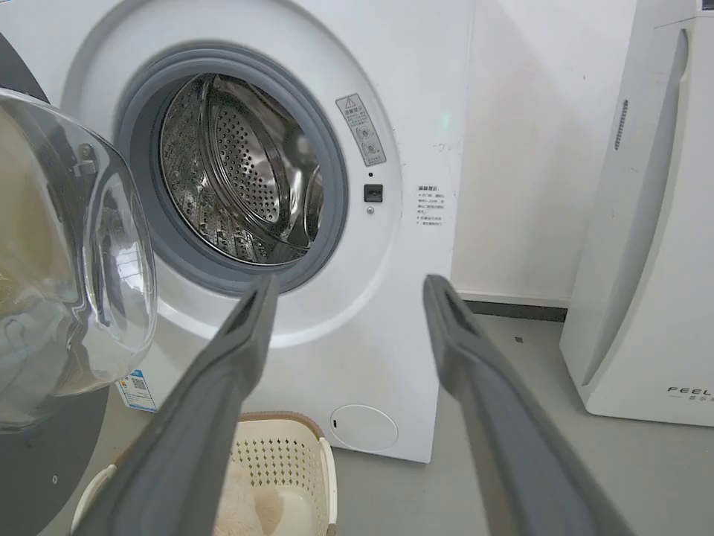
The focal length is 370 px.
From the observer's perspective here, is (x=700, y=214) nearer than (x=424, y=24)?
No

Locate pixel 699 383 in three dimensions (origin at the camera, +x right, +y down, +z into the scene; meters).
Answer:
(0.594, 0.201, 0.636)

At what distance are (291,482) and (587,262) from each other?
2.260 ft

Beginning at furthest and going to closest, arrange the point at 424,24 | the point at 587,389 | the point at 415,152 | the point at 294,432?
the point at 587,389 → the point at 294,432 → the point at 415,152 → the point at 424,24

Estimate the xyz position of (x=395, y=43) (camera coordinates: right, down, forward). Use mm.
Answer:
(37, -220, 356)

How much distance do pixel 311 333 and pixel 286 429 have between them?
0.15m

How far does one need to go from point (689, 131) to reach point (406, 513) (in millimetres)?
669

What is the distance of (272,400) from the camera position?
0.62 meters

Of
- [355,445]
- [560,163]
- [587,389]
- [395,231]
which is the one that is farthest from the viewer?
[560,163]

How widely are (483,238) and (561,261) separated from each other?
0.646ft

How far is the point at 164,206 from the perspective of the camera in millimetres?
571

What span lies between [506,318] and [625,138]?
1.828 ft

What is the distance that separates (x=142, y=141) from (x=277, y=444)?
0.49 metres

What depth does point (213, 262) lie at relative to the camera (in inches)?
23.15

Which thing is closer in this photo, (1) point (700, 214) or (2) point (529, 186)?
(1) point (700, 214)

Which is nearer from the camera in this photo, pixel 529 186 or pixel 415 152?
pixel 415 152

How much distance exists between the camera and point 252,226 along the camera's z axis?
0.91m

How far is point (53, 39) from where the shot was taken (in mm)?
424

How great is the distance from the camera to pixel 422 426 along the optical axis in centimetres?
58.1

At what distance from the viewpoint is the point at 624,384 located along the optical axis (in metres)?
0.67

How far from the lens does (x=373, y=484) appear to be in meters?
0.62

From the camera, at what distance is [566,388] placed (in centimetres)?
80.3

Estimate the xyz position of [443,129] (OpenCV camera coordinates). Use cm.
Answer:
(8.9, -14.3, 38.1)
